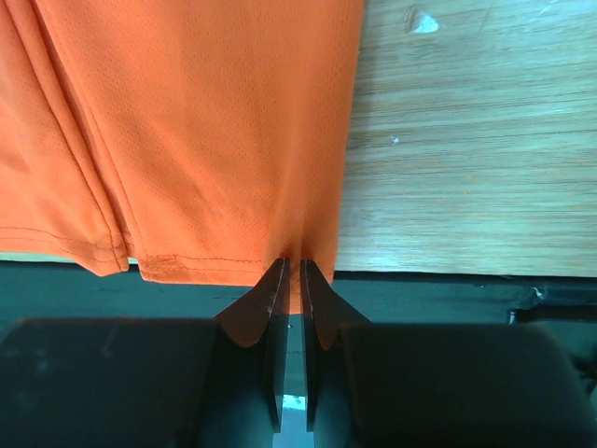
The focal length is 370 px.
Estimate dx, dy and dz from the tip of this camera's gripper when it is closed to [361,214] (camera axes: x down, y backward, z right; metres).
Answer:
(-0.022, 0.001, 0.028)

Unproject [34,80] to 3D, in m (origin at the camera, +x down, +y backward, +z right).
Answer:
(-0.056, -0.141, -0.103)

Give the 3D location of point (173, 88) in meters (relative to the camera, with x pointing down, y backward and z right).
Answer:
(-0.049, -0.132, -0.046)

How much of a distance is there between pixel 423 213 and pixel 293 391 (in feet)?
0.524

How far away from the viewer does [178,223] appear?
164 millimetres

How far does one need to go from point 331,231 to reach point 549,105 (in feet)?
0.271

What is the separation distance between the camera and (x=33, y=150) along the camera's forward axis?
0.154 metres

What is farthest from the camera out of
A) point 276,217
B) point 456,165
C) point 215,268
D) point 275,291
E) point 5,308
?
point 5,308

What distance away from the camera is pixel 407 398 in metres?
0.031

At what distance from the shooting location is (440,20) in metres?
0.102

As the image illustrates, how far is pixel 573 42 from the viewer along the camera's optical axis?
0.324 ft

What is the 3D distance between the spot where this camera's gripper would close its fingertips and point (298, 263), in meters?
0.003

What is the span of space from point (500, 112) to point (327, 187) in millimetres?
61

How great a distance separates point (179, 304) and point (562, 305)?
0.627 feet

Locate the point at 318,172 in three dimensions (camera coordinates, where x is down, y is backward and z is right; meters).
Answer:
(-0.019, -0.132, 0.007)

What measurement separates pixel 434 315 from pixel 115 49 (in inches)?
6.78

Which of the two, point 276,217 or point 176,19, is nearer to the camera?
point 176,19

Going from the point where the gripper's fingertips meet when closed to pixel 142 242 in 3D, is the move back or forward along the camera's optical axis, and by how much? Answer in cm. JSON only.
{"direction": "forward", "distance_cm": 2.5}

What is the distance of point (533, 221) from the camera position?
13.4 cm

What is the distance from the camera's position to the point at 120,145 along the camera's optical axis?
0.146 metres

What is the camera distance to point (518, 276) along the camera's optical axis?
0.150m

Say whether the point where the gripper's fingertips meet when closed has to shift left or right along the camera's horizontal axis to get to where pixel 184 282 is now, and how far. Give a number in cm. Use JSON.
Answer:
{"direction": "left", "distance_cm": 5.6}

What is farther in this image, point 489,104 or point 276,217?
point 276,217

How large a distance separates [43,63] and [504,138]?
0.549 ft

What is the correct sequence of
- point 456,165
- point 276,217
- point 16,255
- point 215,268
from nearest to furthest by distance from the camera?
point 456,165, point 276,217, point 215,268, point 16,255

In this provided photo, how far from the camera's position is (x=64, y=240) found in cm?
18.6

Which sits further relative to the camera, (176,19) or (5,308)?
(5,308)
